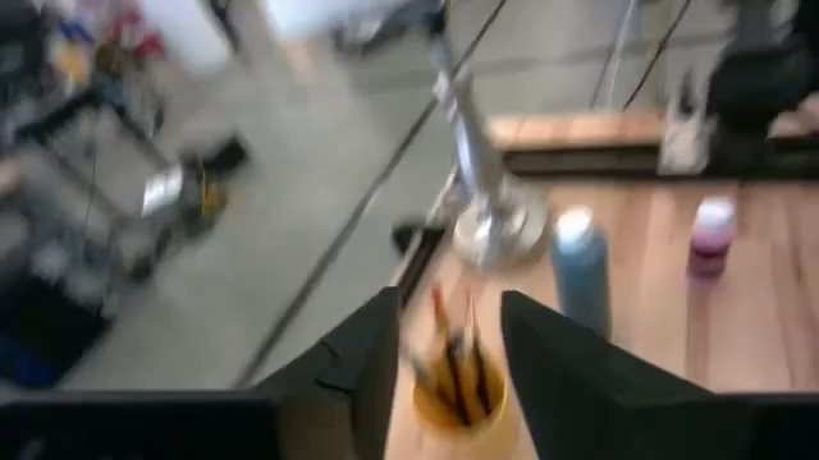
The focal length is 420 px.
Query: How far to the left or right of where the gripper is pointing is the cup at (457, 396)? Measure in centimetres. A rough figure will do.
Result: right 3 centimetres
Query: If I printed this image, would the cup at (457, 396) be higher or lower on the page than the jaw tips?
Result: lower
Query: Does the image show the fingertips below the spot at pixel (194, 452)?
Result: no
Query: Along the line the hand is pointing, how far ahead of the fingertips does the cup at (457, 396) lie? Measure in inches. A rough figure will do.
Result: 8 inches
